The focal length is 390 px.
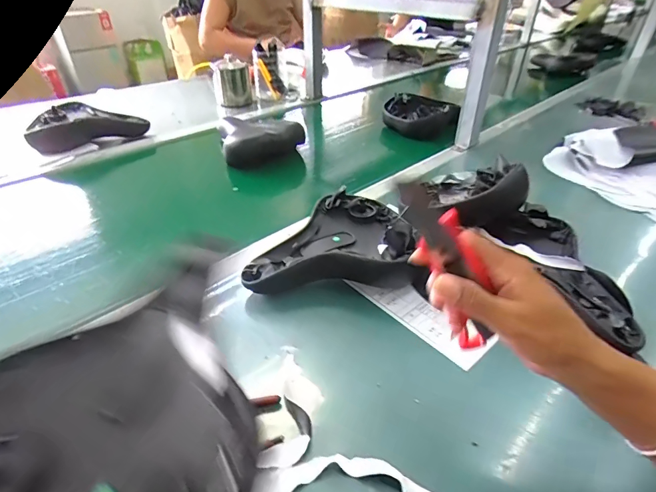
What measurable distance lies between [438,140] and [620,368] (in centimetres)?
81.1

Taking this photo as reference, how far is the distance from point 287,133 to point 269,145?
0.207 ft

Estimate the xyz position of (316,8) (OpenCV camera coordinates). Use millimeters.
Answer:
(-33, -666, 1102)

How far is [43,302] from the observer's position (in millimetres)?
515

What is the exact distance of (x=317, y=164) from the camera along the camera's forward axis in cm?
137.5

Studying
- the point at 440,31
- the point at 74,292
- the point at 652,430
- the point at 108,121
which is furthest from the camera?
the point at 440,31

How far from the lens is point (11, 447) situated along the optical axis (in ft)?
0.715

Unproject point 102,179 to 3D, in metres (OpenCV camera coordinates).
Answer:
(-0.555, -0.164, 0.964)

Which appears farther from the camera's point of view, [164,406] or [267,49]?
[267,49]

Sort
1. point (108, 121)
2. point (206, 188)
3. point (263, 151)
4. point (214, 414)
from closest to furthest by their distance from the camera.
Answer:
point (214, 414) → point (263, 151) → point (108, 121) → point (206, 188)

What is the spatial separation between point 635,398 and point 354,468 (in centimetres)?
21.7

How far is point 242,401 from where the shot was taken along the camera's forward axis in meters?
0.227

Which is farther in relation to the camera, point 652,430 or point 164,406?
point 652,430

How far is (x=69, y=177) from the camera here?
935 mm

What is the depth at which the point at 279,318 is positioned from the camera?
0.500 metres

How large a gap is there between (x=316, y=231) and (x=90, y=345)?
13.38 inches

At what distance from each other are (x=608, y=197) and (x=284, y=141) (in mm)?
651

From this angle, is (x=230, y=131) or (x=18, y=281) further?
(x=230, y=131)

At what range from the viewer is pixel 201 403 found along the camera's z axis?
0.235m

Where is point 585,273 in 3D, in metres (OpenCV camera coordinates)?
(0.314, 0.034, 0.478)

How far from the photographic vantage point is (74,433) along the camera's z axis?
232 millimetres

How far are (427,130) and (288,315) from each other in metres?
0.682

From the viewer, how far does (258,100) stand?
124.2 centimetres
